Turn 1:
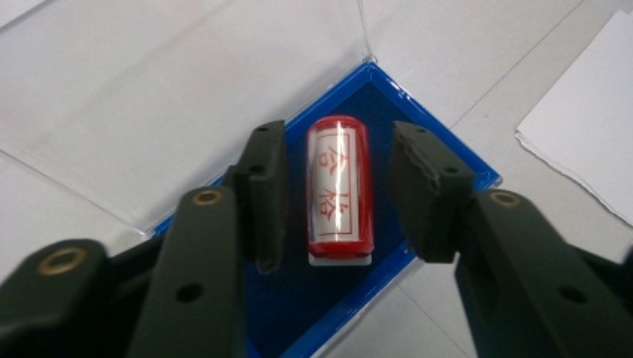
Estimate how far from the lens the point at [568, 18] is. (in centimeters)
18.1 cm.

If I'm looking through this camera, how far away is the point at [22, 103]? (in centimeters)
18.4 cm.

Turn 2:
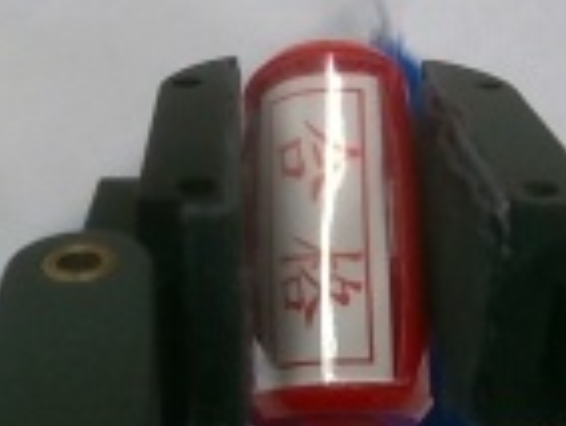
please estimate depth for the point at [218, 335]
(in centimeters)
8.8 cm.

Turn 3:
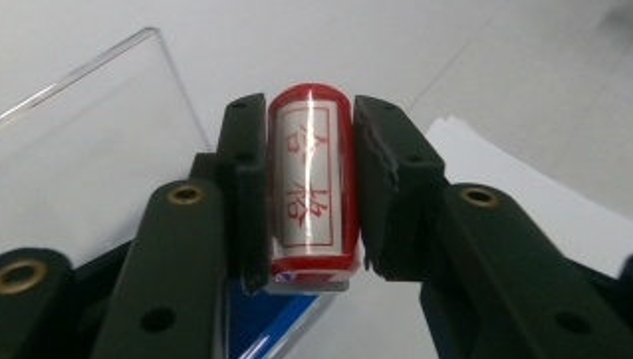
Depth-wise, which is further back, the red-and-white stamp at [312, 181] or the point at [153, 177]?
The point at [153, 177].

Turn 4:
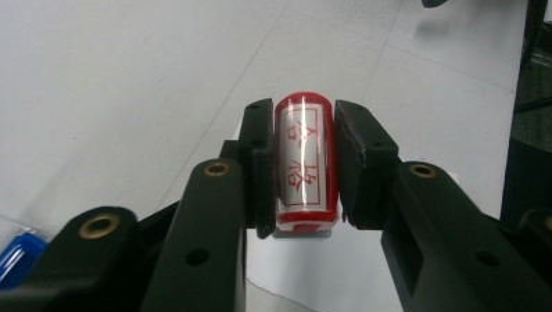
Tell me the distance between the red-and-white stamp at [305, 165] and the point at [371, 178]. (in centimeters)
2.4 cm.

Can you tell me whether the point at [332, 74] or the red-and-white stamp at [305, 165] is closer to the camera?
The red-and-white stamp at [305, 165].

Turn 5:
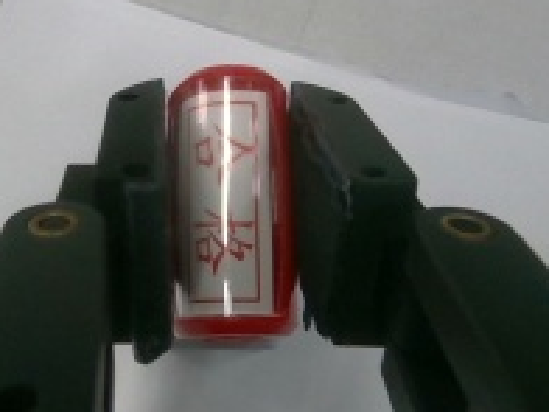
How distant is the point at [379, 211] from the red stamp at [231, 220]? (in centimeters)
2.7 cm.

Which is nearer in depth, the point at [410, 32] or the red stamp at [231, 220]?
The red stamp at [231, 220].

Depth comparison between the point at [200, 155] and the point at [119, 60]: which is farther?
The point at [119, 60].

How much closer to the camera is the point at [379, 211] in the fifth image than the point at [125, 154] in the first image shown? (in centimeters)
8.5 cm.

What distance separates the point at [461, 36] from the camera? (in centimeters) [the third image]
32.6 cm.

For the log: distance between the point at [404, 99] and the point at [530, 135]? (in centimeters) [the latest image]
3.1 cm.

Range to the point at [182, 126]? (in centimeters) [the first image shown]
17.4 cm.

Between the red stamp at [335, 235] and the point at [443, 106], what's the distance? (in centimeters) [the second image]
2.0 cm.

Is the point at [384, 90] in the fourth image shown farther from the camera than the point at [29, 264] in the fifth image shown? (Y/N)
Y.

